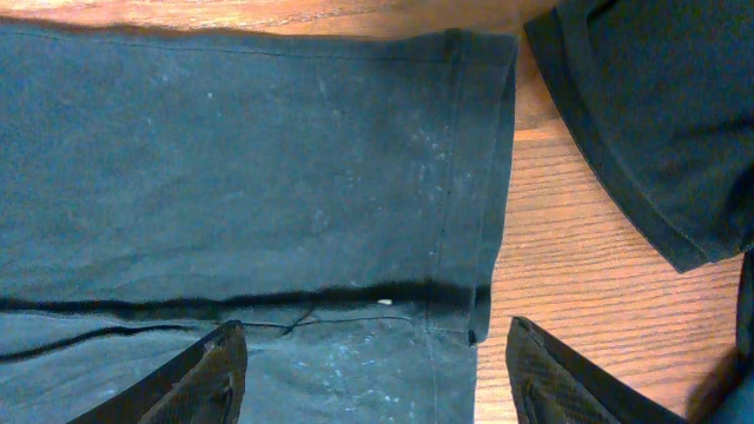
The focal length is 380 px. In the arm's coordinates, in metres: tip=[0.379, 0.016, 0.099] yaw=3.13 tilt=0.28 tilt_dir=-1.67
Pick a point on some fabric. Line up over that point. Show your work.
Fabric: at (255, 178)
Where the gripper would land: (368, 245)
Gap right in the picture ≈ -0.058 m
Gap up in the picture ≈ 0.035 m
Picture right, in the arm's axes = (cos(yaw), sin(yaw)) = (cos(3.13), sin(3.13)) = (-1.000, 0.012)
Picture up, in the arm's axes = (-sin(yaw), cos(yaw)) = (-0.012, -1.000)
Move = gap right * picture right + gap up * picture up = -0.058 * (-1.000, 0.012) + 0.035 * (-0.012, -1.000) = (0.058, -0.036) m
New position = tip + move = (0.379, 0.016) + (0.058, -0.036) = (0.437, -0.020) m
Length of the move = sqrt(0.058^2 + (-0.036)^2) = 0.068 m
Lined up before moving (within 0.02 m)? 0.068 >= 0.02, so no
